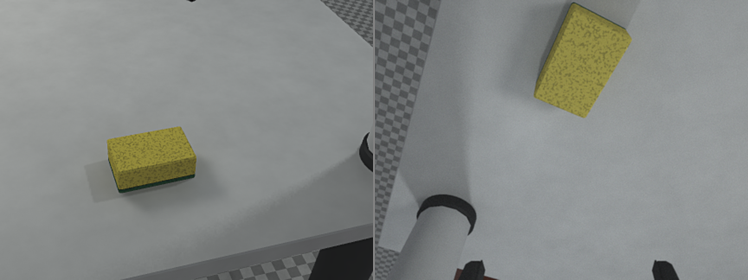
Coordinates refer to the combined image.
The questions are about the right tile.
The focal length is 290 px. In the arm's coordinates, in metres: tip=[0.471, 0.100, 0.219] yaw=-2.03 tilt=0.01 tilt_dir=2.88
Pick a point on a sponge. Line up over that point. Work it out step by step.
Sponge: pixel (580, 60)
Spot straight below the gripper: (566, 71)
Error right in the picture ≈ 0.015 m
Error up in the picture ≈ 0.011 m
Picture right, in the arm's axes = (cos(yaw), sin(yaw)) = (cos(-2.03), sin(-2.03)) = (-0.443, -0.896)
Picture up, in the arm's axes = (-sin(yaw), cos(yaw)) = (0.896, -0.443)
Move = error right × picture right + error up × picture up = 0.015 × (-0.443, -0.896) + 0.011 × (0.896, -0.443) = (0.003, -0.018) m
New position = tip + move = (0.471, 0.100) + (0.003, -0.018) = (0.474, 0.082) m
Distance to move = √(0.003² + (-0.018)²) = 0.018 m
Already lined up (within 0.02 m)? 0.018 < 0.02, so yes
